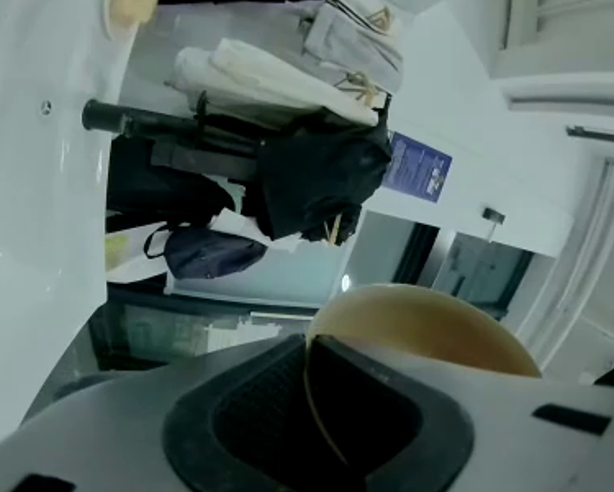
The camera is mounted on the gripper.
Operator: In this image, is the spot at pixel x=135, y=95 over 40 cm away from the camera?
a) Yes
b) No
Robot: a) Yes
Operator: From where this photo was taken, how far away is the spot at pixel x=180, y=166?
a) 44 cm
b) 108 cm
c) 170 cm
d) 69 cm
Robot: d) 69 cm
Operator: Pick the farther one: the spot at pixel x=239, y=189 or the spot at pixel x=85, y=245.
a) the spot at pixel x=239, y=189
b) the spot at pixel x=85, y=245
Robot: a) the spot at pixel x=239, y=189
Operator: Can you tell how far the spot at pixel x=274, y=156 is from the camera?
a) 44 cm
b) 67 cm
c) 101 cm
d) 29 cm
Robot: b) 67 cm
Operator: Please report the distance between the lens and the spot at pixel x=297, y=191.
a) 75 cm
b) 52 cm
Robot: a) 75 cm
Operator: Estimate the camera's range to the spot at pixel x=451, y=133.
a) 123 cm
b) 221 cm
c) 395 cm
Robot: a) 123 cm
